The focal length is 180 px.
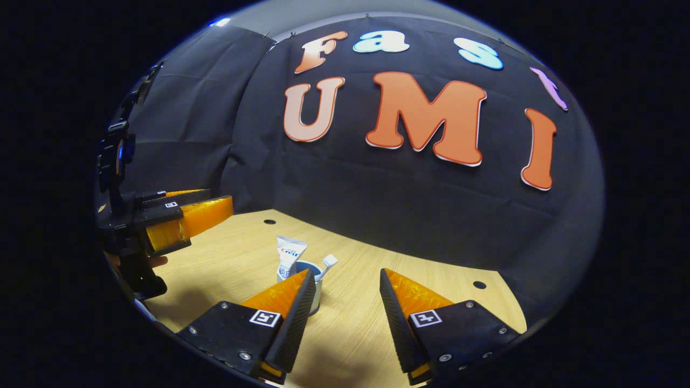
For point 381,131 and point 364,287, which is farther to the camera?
point 381,131

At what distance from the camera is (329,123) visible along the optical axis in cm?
64.4

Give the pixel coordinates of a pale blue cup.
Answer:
(317, 285)

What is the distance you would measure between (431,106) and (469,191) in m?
0.31

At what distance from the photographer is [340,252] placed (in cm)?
54.6

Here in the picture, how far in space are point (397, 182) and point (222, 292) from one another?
23.46 inches

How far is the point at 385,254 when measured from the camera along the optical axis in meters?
0.57

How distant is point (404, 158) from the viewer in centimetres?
51.4

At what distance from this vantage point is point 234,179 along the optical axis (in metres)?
0.83

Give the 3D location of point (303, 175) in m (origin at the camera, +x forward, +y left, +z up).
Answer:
(0.766, 0.194, 0.121)

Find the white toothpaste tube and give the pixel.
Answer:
(290, 255)

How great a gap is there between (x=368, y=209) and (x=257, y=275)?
1.432ft

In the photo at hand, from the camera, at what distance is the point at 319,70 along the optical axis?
0.62m

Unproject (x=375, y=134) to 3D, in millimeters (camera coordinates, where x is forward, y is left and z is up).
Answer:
(539, -99, 242)

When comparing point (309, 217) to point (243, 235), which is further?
point (309, 217)

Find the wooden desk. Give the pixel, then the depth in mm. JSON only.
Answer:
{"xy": [232, 253], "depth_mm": 410}

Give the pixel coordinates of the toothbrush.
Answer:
[328, 262]

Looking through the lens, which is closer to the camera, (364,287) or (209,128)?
(364,287)

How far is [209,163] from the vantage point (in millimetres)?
766

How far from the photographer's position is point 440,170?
46.0 cm

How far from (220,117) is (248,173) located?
0.47 m
